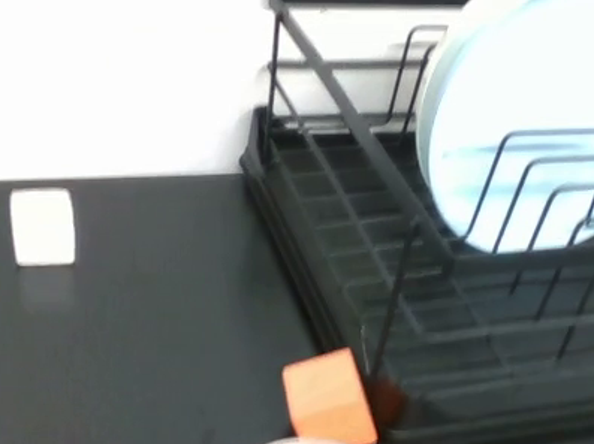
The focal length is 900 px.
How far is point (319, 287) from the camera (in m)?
0.568
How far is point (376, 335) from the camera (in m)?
0.562
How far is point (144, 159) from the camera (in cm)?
68.7
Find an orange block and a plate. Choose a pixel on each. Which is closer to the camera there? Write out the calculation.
Orange block: at (326, 401), depth ≈ 47.2 cm
Plate: at (569, 69), depth ≈ 59.2 cm
Comparison: 47.2 < 59.2
Answer: orange block
